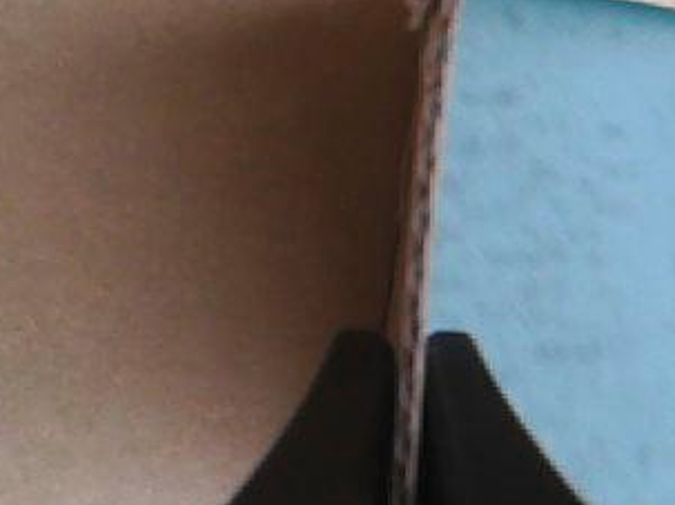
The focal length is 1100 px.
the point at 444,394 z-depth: 10 cm
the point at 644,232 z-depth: 22 cm
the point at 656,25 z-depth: 21 cm
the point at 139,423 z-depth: 19 cm
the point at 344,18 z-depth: 19 cm
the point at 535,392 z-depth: 22 cm
